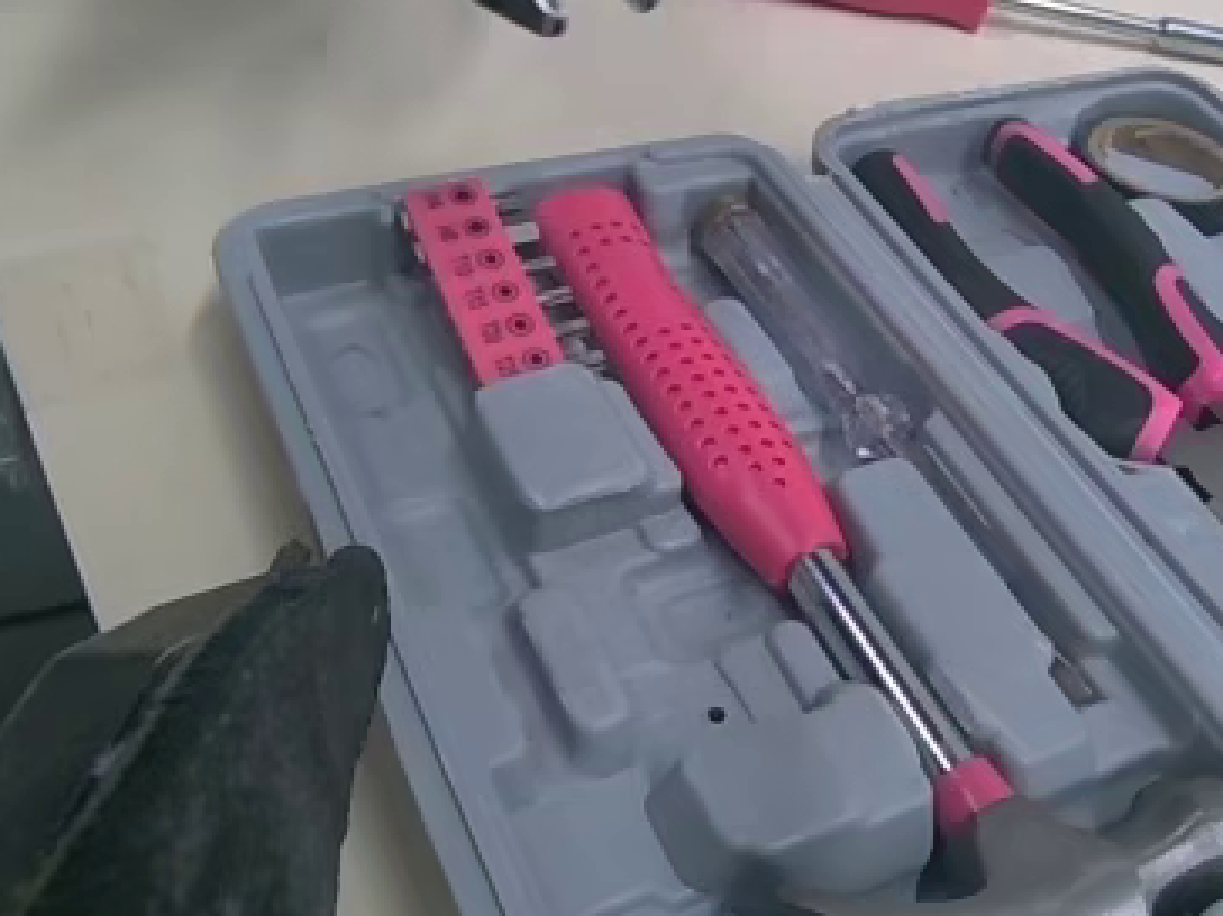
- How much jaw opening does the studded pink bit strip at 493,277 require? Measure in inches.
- 0.7 inches
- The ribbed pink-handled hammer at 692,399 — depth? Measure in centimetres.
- 23.2 centimetres
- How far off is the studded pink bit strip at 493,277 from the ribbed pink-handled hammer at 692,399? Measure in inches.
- 1.9 inches
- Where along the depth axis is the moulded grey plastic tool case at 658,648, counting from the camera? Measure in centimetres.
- 20.3 centimetres
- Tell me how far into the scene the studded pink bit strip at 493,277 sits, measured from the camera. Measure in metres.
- 0.249 metres
